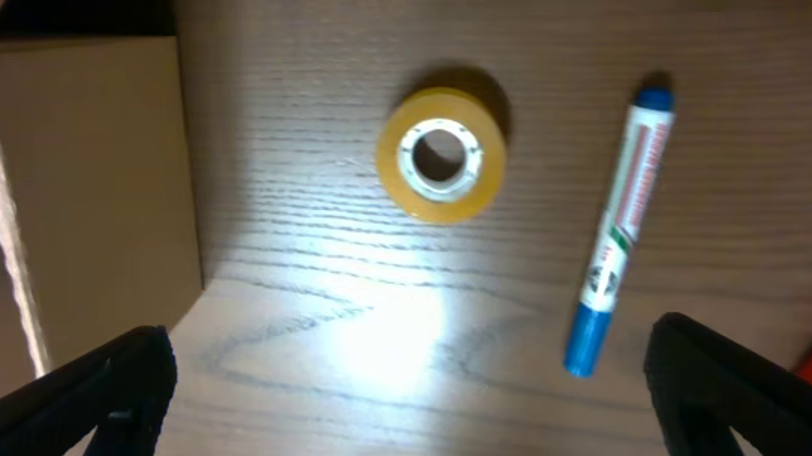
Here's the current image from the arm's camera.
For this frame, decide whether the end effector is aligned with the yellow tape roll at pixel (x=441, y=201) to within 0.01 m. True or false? false
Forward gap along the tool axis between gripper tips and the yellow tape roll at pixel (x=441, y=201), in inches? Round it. 5
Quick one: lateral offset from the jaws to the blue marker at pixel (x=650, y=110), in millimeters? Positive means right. 98
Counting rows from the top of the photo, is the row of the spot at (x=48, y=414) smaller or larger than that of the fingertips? larger
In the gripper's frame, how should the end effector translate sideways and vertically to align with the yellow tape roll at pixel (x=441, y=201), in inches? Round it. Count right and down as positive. 1, 1
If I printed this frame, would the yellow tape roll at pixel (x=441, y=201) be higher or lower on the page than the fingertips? higher
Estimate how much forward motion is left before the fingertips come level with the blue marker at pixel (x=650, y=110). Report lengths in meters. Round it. 0.11
